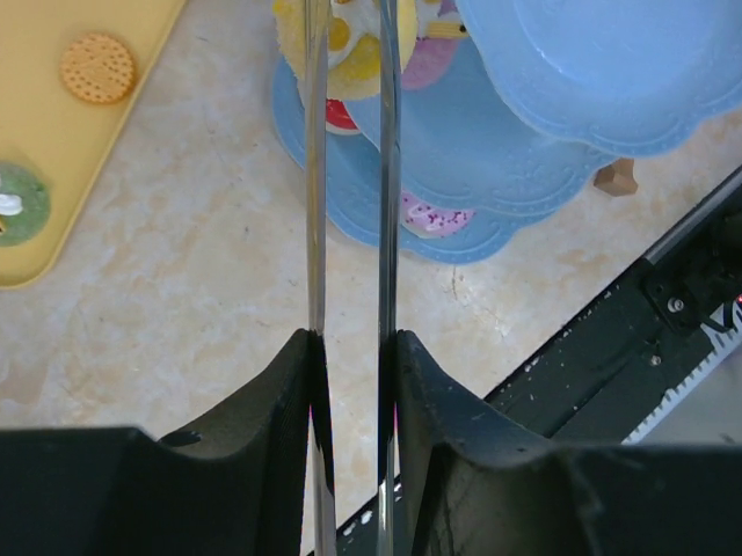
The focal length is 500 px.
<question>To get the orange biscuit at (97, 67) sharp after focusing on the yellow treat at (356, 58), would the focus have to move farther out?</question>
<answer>Yes.</answer>
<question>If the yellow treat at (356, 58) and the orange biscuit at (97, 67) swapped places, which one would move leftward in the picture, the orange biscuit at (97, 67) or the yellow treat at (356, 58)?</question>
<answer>The yellow treat.</answer>
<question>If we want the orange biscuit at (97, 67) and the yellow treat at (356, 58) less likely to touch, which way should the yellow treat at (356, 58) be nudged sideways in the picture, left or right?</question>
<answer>Right.</answer>
